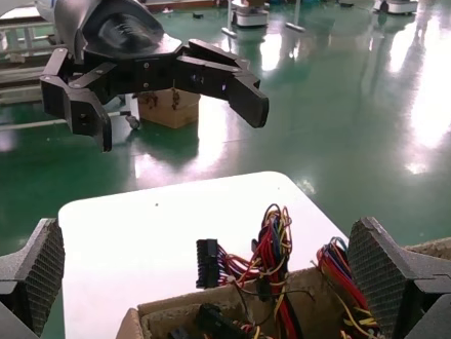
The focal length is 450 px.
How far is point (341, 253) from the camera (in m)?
0.435
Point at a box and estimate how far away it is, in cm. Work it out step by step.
Location: (169, 105)
Edge pixels: (138, 108), (198, 108)
Size in the image = 198 - 138 = 60 px
Actual size ≈ 43.2 cm
Distance from the camera = focal length * actual size / size in the image = 450 * 43.2 / 60 = 324.0 cm
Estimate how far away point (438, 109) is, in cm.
316.6
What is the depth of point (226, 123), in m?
3.139
